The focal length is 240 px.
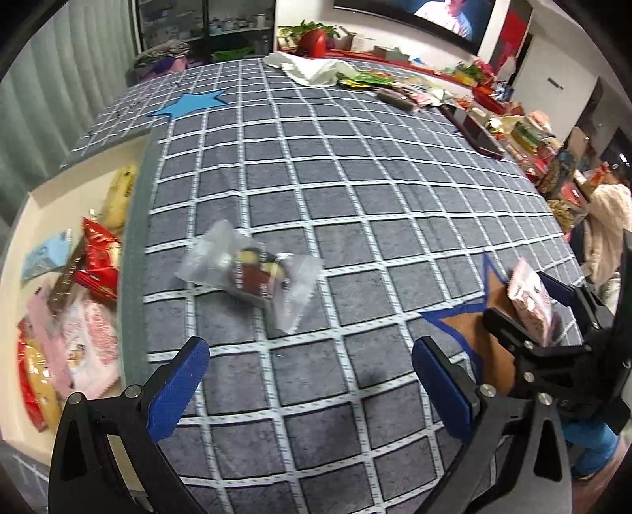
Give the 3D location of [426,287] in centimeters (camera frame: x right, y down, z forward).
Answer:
(8.7, 1.3, 17.2)

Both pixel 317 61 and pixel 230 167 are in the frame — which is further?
pixel 317 61

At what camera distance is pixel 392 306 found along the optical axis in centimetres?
16.2

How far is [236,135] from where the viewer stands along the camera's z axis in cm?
22.8

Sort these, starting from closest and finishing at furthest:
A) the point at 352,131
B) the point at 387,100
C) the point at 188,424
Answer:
the point at 188,424
the point at 352,131
the point at 387,100

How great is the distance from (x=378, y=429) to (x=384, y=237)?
0.141 meters

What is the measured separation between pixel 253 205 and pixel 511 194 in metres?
0.354

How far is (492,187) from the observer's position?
25.3cm

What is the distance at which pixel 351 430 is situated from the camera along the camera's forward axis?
0.123 meters

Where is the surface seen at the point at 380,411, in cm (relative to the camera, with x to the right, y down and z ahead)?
(4.3, 8.8, 12.9)

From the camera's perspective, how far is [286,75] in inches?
13.07

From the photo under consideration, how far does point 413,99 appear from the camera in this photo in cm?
31.9

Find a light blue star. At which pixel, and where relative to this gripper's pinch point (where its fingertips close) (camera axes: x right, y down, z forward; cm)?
(191, 103), offset (-17.9, -28.2, 13.5)

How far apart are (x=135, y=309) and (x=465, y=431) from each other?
17.9 cm

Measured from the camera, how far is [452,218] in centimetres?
20.8

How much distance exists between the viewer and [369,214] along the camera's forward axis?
0.195m

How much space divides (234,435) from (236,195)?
0.581 feet

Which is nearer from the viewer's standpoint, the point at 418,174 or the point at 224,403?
the point at 224,403
